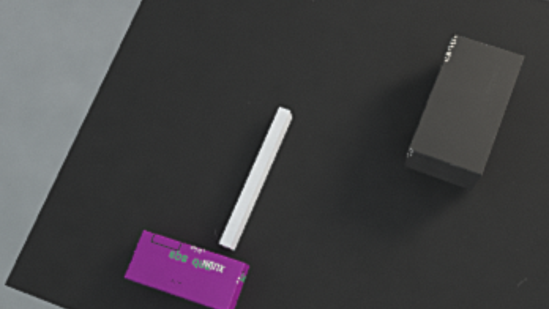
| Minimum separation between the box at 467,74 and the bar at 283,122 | 95 millimeters |
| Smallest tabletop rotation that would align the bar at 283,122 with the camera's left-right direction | 67° |
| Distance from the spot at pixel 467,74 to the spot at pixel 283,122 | 138 millimeters |
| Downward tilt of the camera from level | 69° |
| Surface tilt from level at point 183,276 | 0° |
